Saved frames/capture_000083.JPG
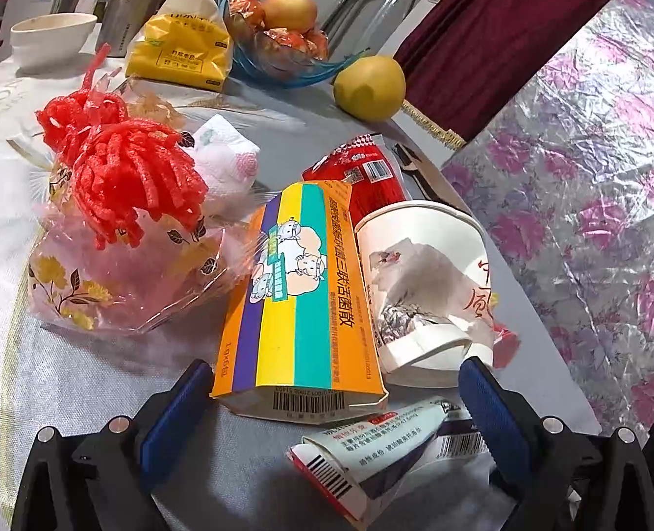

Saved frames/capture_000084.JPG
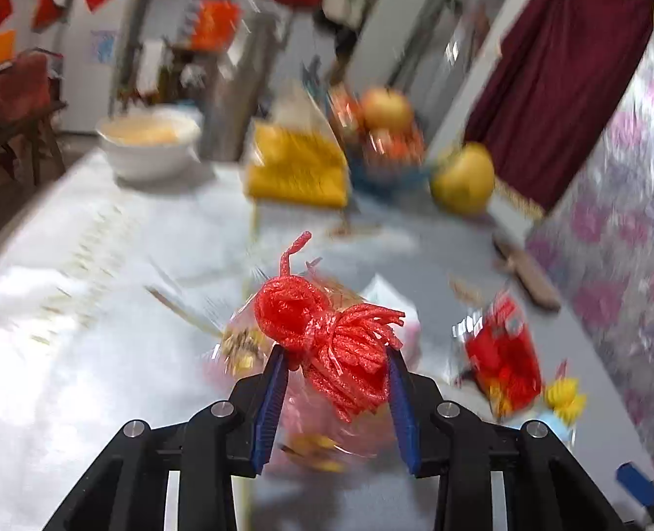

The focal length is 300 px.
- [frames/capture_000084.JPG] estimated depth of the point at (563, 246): 57 cm.
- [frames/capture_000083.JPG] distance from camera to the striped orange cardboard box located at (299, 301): 11 cm.
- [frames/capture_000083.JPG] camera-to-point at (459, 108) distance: 68 cm.
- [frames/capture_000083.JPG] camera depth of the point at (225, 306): 14 cm.
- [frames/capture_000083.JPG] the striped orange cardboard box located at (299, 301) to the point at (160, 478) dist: 7 cm.
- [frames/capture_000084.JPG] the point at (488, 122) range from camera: 89 cm.
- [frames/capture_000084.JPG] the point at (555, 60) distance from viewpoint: 58 cm.
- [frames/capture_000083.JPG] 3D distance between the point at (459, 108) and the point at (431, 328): 78 cm.
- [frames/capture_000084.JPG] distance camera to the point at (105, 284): 18 cm.
